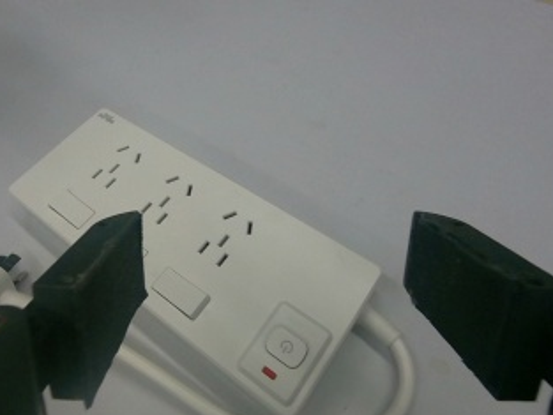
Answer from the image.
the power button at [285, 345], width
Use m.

Around 0.018 m across.

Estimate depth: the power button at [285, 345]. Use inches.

The power button at [285, 345] sits about 6.9 in away.

